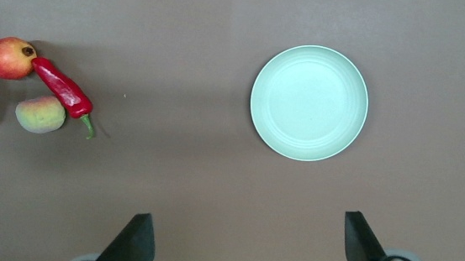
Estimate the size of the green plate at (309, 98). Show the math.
Real size ≈ 22.2 cm
Opposite edges: (250, 103), (367, 103)
Size in the image = 367 − 250 = 117 px
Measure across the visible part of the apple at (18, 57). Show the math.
Real size ≈ 7.3 cm
Opposite edges: (18, 39), (18, 78)
Size in the image = 78 − 39 = 39 px
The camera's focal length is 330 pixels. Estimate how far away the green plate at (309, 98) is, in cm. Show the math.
Depth = focal length × real size / size in the image = 330 × 22.2 / 117 = 62.6 cm
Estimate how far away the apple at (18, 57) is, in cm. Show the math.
Depth = focal length × real size / size in the image = 330 × 7.3 / 39 = 61.8 cm
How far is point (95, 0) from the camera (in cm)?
62.0
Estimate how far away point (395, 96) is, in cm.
63.7
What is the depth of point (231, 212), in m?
0.68
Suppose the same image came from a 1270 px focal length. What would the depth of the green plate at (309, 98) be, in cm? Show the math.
Depth = focal length × real size / size in the image = 1270 × 22.2 / 117 = 241.0 cm
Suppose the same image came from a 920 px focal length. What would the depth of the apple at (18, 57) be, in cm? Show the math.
Depth = focal length × real size / size in the image = 920 × 7.3 / 39 = 172.2 cm
